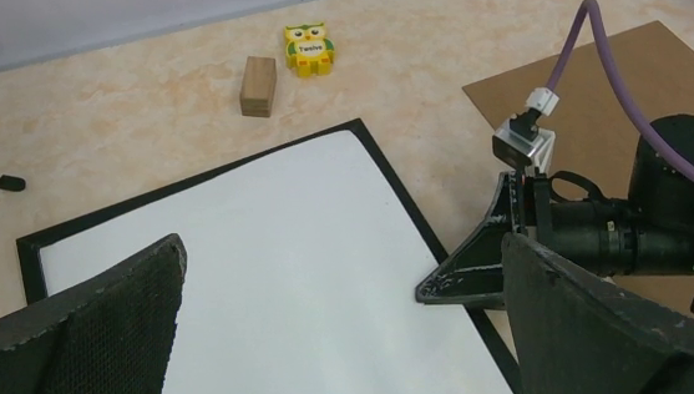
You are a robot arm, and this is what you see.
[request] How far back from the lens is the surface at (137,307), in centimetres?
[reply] Looks like 11.3 cm.
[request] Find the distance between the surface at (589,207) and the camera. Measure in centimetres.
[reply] Close to 39.5 cm.
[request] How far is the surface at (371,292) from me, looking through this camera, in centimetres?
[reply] About 47.0 cm from the camera.
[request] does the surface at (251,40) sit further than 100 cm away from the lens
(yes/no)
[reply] No.
